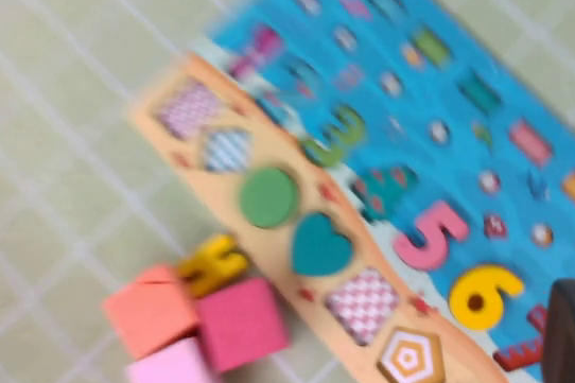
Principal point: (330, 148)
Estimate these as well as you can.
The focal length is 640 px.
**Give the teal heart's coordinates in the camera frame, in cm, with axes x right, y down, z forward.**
(-0.5, 5.9, 36.4)

